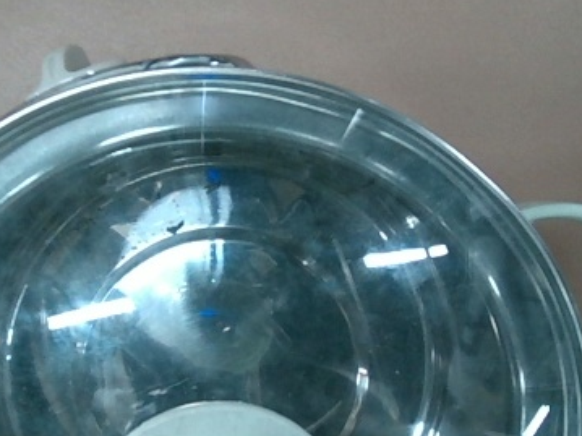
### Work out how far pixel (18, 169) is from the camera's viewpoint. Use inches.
Close to 6.9 inches.

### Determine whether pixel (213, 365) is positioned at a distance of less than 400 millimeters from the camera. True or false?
true

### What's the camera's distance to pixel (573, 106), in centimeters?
The camera is 33.3 centimeters from pixel (573, 106).

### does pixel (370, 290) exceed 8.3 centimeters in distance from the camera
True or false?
true

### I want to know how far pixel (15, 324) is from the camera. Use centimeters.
About 19.6 centimeters from the camera.

